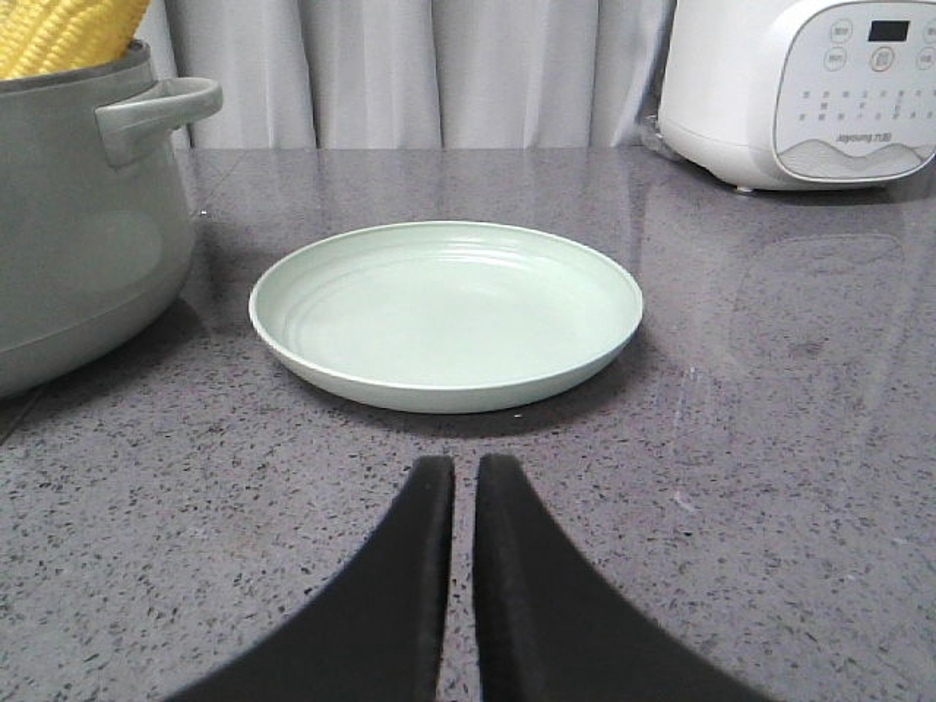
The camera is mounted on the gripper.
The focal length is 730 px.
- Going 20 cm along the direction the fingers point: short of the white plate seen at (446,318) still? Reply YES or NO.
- YES
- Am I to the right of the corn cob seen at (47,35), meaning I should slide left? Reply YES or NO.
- YES
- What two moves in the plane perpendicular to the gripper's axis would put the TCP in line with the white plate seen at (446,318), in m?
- To center the white plate seen at (446,318) on the tool axis, the gripper moves 0.008 m left and 0.063 m down.
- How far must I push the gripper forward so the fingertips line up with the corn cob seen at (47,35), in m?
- Along the gripper's pointing direction, the corn cob seen at (47,35) lies ahead of the fingertips by 0.248 m.
